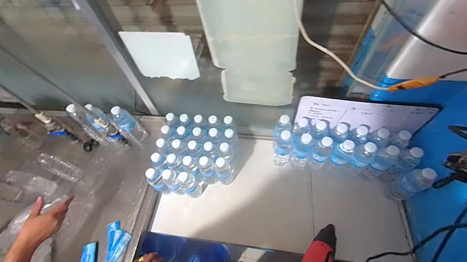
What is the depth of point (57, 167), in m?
0.796
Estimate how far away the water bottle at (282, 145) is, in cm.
80.0
